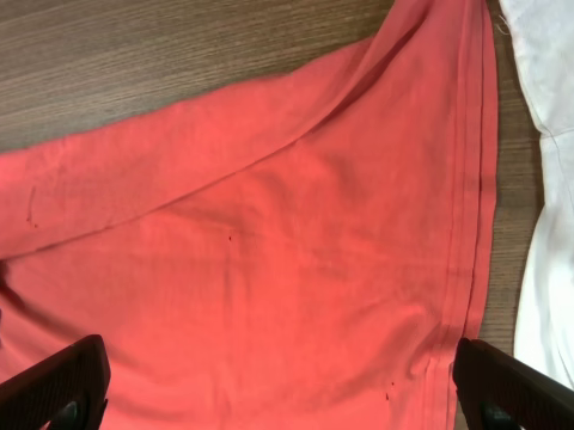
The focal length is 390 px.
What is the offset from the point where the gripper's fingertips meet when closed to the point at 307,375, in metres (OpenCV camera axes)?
(0.015, 0.084, 0.190)

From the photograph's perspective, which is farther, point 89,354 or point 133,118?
point 133,118

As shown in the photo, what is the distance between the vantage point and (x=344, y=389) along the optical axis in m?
0.279

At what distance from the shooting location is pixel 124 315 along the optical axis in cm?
32.1

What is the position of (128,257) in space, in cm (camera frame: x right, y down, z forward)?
(-12.7, 3.4, 31.1)

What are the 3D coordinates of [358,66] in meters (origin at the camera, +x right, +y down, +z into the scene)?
(0.044, -0.093, 0.240)

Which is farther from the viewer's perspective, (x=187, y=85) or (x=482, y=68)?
(x=187, y=85)

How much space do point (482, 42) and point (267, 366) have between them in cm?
25.9

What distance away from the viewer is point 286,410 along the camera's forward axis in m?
0.295

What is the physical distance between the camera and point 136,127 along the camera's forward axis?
0.289 metres

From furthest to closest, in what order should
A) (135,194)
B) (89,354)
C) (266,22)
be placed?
(135,194)
(266,22)
(89,354)

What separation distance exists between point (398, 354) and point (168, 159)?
0.215m

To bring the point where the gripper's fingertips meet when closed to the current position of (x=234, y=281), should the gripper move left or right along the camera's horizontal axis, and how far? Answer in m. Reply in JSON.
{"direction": "left", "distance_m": 0.039}

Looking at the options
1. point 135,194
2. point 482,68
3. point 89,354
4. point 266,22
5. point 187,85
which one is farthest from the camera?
point 135,194

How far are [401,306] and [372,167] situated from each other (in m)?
0.094

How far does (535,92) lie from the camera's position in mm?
214

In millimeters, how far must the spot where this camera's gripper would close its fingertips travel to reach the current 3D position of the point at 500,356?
47

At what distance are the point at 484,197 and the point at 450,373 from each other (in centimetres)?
11.9

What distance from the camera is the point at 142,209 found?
0.983 ft

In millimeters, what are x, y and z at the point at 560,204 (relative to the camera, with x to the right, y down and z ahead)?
(155, -6, 217)

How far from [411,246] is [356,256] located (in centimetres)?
3.6

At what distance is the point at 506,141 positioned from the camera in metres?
0.225

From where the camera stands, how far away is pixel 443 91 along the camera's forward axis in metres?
0.230

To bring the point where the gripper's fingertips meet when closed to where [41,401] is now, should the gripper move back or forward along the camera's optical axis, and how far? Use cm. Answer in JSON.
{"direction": "back", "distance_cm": 2.6}

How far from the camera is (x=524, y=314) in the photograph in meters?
0.235

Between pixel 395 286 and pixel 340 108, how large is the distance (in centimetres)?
12.2

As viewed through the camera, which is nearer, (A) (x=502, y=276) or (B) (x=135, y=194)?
(A) (x=502, y=276)
